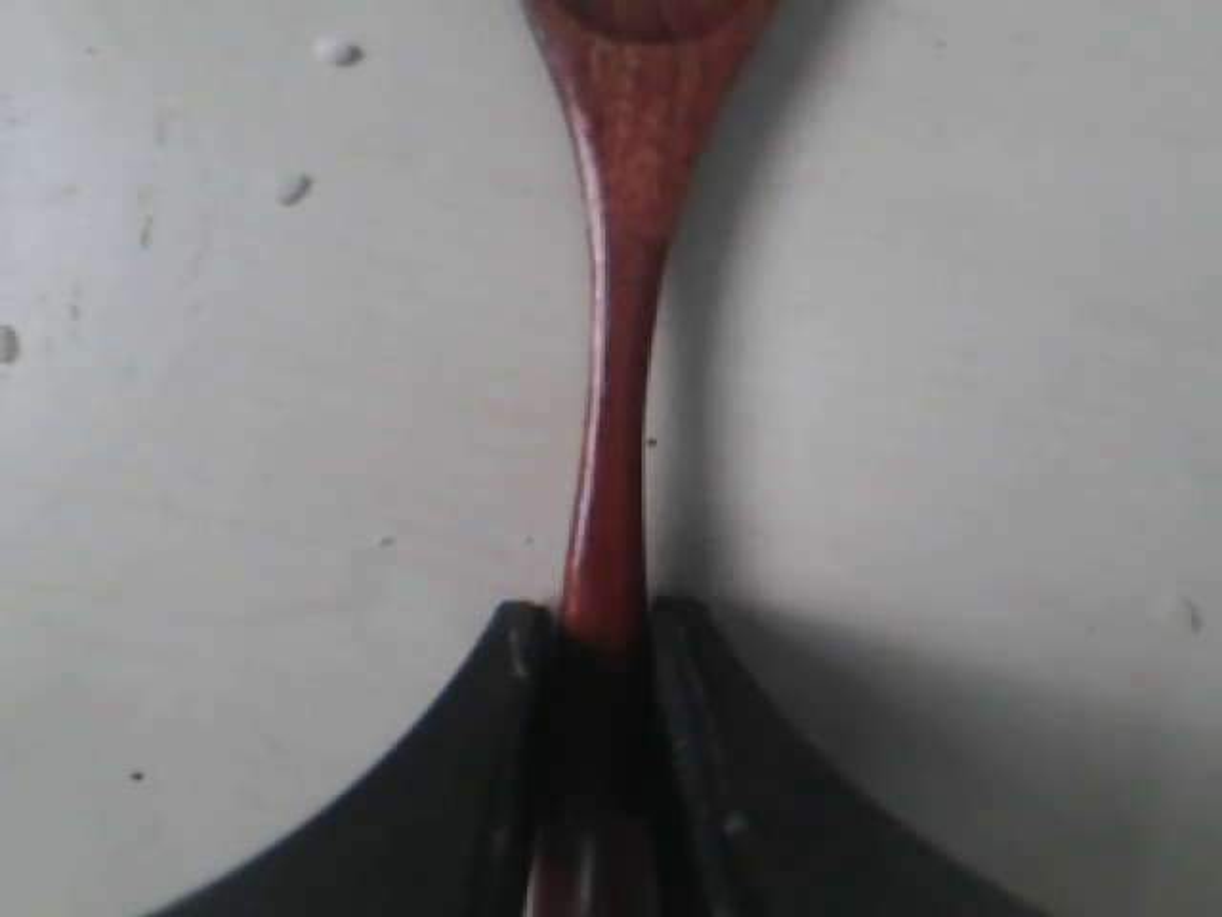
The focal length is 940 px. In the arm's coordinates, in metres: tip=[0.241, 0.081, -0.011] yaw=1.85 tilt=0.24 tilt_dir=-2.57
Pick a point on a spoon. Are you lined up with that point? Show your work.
Spoon: at (642, 67)
Where the gripper would land: (604, 669)
Offset right in the image ≈ 0.003 m
Offset up in the image ≈ 0.073 m
Image right, in the arm's axes = (cos(yaw), sin(yaw)) = (cos(1.85), sin(1.85)) = (-0.276, 0.961)
Image up, in the arm's axes = (-sin(yaw), cos(yaw)) = (-0.961, -0.276)
Move = offset right · image right + offset up · image up = 0.003 · (-0.276, 0.961) + 0.073 · (-0.961, -0.276) = (-0.071, -0.017) m
Goal = tip + move = (0.241, 0.081) + (-0.071, -0.017) = (0.170, 0.064) m
Distance to move = √((-0.071)² + (-0.017)²) = 0.073 m
Lined up (within 0.02 m)? 0.073 ≥ 0.02, so no
